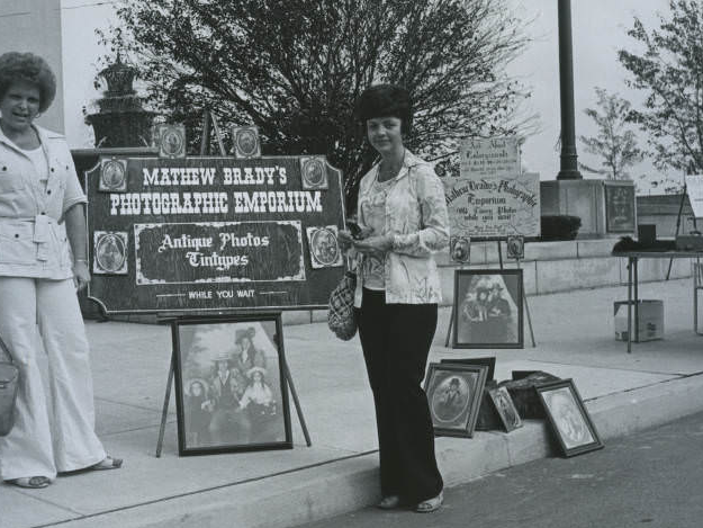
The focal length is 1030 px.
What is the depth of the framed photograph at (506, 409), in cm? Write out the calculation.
Edges: (495, 386), (515, 430)
True size ≈ 29.7 cm
Apparent size = √((515 − 495)² + (430 − 386)²) = 48 px
Depth = focal length × true size / apparent size = 1030 × 29.7 / 48 = 637.3 cm
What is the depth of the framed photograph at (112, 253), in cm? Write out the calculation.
Edges: (110, 231), (110, 275)
True size ≈ 24.6 cm
Apparent size = 275 − 231 = 44 px
Depth = focal length × true size / apparent size = 1030 × 24.6 / 44 = 575.9 cm
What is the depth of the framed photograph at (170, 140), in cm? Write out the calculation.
Edges: (170, 123), (170, 158)
True size ≈ 20.5 cm
Apparent size = 158 − 123 = 35 px
Depth = focal length × true size / apparent size = 1030 × 20.5 / 35 = 603.3 cm
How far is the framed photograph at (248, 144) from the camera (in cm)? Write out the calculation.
Edges: (246, 125), (246, 158)
True size ≈ 19.6 cm
Apparent size = 158 − 125 = 33 px
Depth = focal length × true size / apparent size = 1030 × 19.6 / 33 = 611.8 cm
